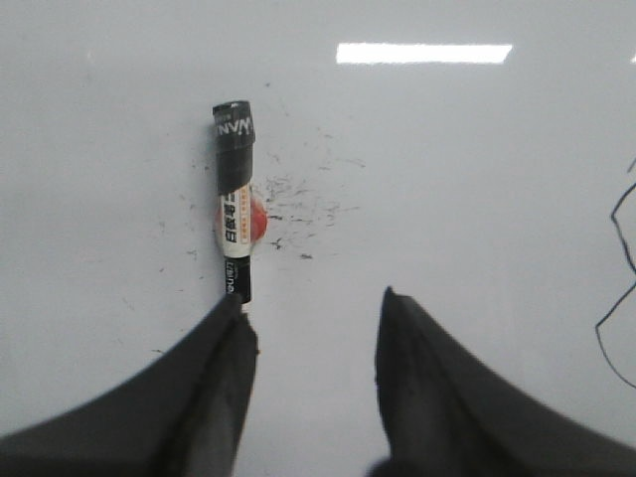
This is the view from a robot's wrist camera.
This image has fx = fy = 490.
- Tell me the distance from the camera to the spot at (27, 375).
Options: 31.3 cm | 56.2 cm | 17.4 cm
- 31.3 cm
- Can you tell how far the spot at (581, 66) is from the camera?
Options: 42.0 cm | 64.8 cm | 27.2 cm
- 27.2 cm
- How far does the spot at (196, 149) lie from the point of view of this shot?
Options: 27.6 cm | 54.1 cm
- 27.6 cm
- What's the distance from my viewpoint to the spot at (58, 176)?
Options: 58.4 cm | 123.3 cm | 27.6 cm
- 27.6 cm
